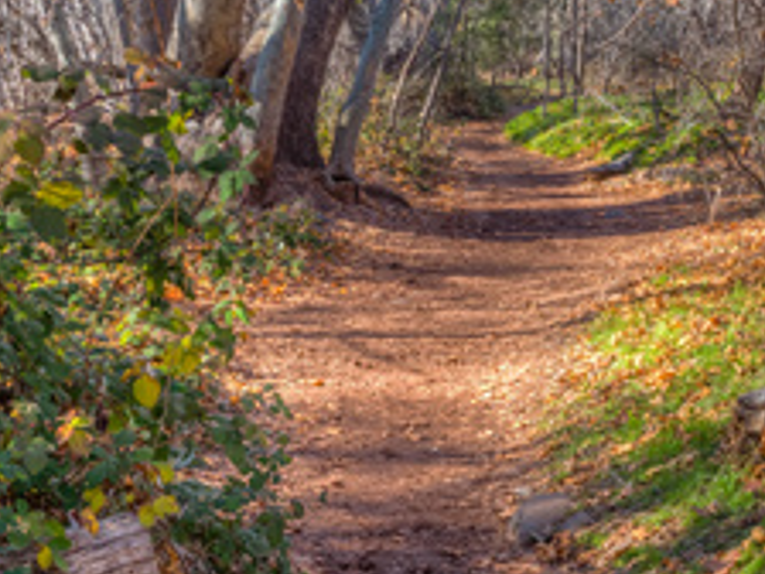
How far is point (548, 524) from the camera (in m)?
6.309
